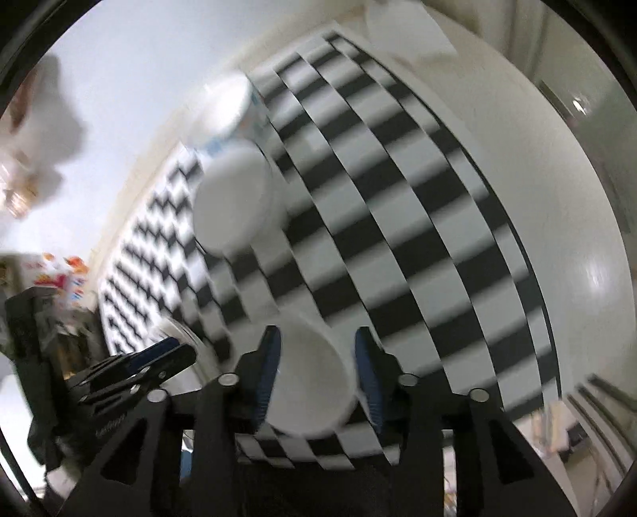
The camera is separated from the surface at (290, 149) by 9 inches.
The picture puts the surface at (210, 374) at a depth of 11 inches.
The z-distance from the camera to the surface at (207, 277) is 12 inches.
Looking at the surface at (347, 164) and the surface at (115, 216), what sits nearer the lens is the surface at (347, 164).
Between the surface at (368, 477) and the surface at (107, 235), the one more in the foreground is the surface at (368, 477).
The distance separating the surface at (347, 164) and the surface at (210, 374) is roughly 12 inches.
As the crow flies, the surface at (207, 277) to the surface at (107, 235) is 16 inches.
